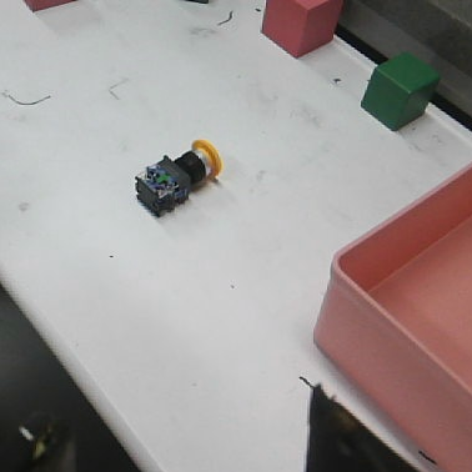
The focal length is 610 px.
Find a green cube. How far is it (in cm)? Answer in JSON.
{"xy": [401, 86], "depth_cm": 59.2}
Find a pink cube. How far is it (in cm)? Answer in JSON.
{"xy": [301, 25], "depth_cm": 65.2}
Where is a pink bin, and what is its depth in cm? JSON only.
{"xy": [448, 315], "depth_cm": 50.3}
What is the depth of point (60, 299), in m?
0.49
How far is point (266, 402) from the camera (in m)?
0.46
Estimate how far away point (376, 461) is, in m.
0.09
